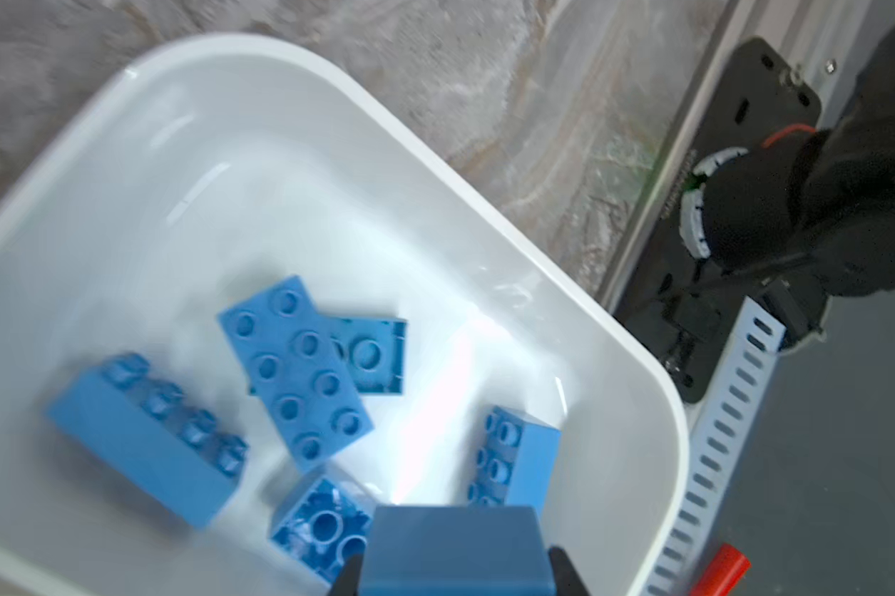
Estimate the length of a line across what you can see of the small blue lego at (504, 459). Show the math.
True span: about 3.5 cm
Edge pixels: (477, 453), (551, 471)
Apparent span = sqrt((551 - 477)^2 + (471 - 453)^2) = 76 px
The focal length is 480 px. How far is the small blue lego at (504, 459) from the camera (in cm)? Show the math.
Distance from the camera = focal length * true span / apparent span = 480 * 3.5 / 76 = 22.1 cm
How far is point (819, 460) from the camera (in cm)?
31.8
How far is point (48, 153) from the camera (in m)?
0.13
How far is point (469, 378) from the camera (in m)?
0.23
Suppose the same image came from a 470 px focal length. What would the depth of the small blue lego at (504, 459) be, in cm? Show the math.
Distance from the camera = focal length * true span / apparent span = 470 * 3.5 / 76 = 21.6 cm
